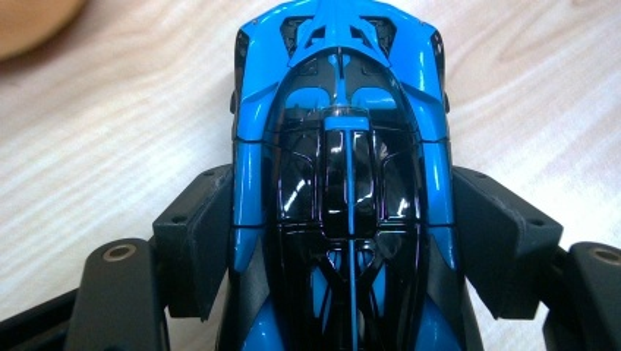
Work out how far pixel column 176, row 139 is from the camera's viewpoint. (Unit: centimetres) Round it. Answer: Roughly 14 centimetres
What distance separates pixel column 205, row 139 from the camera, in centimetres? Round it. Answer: Roughly 14 centimetres
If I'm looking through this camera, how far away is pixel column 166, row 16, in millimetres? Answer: Roughly 158 millimetres
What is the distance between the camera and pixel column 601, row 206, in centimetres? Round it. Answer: Roughly 13 centimetres
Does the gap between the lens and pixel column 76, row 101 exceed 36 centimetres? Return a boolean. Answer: False
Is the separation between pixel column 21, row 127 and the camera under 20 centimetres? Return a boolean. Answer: True
